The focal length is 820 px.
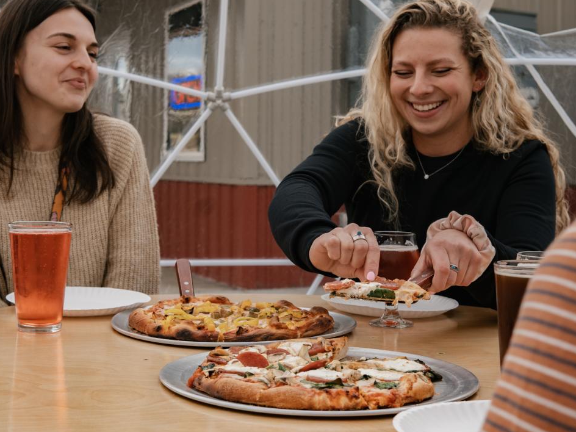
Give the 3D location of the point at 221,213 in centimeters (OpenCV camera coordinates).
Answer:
(-67, -3, 826)

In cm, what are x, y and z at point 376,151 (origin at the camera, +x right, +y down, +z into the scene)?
(36, -26, 334)

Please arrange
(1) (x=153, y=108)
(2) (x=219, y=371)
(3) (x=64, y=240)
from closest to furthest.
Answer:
1. (2) (x=219, y=371)
2. (3) (x=64, y=240)
3. (1) (x=153, y=108)

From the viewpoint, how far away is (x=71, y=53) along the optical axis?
3713 millimetres

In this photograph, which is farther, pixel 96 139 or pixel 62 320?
pixel 96 139

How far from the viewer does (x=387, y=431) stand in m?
1.34

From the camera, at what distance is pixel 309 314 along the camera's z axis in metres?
2.18

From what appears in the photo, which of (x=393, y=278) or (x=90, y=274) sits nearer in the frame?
(x=393, y=278)

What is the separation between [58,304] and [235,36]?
5405mm

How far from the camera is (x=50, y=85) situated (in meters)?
3.62

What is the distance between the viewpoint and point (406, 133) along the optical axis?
3.48m

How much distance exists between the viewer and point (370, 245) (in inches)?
85.6

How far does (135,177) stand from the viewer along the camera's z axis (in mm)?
3797

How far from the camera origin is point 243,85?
7.34 m

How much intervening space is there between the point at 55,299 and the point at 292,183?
3.98 ft

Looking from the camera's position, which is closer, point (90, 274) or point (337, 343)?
point (337, 343)

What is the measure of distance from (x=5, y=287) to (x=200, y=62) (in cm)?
397

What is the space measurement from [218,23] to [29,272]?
5098 millimetres

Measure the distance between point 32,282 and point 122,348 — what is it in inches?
13.6

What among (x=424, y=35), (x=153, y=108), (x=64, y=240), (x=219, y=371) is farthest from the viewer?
(x=153, y=108)

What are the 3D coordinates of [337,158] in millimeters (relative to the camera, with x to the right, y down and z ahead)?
(207, -237, 3385)

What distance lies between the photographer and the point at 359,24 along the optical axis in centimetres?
717

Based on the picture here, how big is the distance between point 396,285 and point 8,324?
3.52 feet
